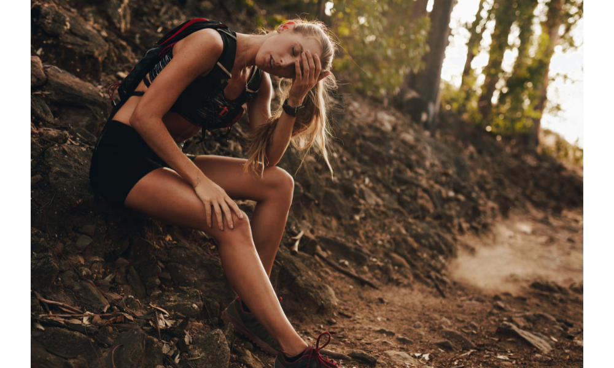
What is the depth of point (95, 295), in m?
1.825
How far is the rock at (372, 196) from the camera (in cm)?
486.3
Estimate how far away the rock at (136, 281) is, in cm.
210.2
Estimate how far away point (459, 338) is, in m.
2.757
